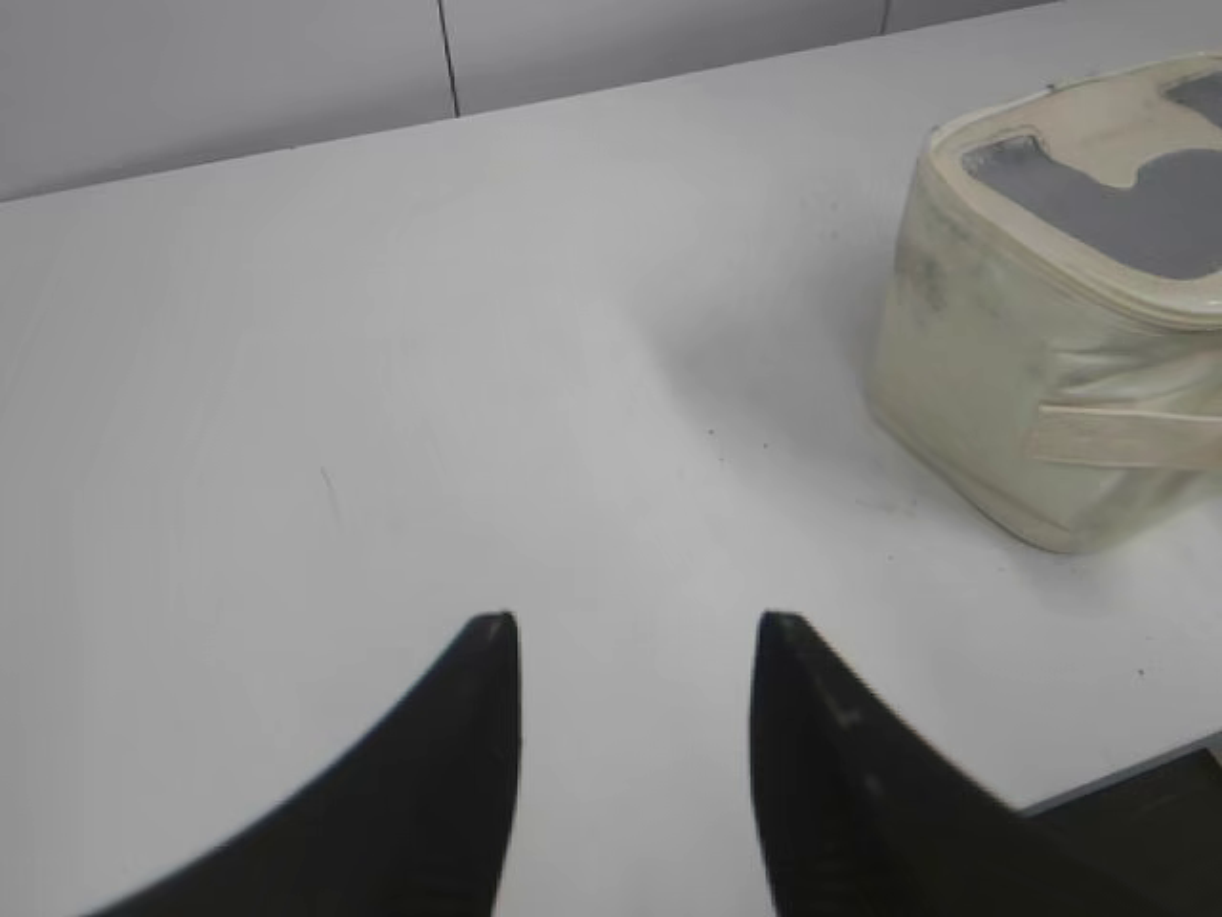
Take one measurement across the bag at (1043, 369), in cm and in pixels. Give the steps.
True size ≈ 19.9 cm
Edges: (1043, 90), (1043, 549)
Apparent size = 549 - 90 = 459 px
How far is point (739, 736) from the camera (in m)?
0.37
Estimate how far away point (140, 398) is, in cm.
50.4
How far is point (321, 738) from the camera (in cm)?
37.1
